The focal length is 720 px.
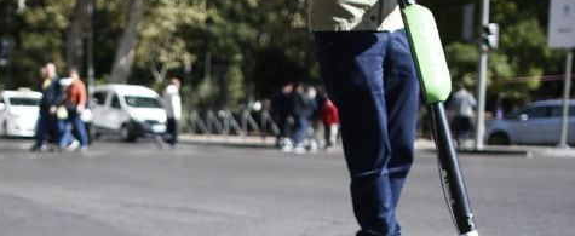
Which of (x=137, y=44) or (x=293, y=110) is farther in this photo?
(x=137, y=44)

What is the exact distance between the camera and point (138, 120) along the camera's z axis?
838 inches

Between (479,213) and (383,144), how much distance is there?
11.1 ft

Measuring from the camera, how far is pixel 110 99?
862 inches

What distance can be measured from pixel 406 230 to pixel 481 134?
1441 centimetres

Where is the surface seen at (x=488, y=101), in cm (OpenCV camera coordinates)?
(997, -84, 3785)

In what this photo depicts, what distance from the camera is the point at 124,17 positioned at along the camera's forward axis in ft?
112

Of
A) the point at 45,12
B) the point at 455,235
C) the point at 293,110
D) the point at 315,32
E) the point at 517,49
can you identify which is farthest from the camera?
the point at 45,12

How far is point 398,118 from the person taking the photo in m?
2.88

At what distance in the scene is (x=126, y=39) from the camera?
26.4 metres

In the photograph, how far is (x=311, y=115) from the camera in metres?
18.8

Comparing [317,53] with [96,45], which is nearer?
[317,53]

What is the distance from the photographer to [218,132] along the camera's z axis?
30.1 metres

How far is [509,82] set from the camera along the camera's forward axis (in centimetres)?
3031

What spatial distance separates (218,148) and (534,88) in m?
17.1

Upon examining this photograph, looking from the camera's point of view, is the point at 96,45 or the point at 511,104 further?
the point at 96,45

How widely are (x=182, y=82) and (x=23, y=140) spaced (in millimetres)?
27442

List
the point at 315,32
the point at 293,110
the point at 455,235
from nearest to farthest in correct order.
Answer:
the point at 315,32 → the point at 455,235 → the point at 293,110

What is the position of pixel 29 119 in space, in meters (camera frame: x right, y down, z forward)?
(-7.82, 0.03, 21.16)

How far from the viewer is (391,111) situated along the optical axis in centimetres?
290

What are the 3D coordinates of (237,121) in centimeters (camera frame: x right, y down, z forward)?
(-209, 15, 2967)

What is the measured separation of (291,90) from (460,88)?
5250 millimetres

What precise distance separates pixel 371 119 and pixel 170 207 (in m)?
3.82
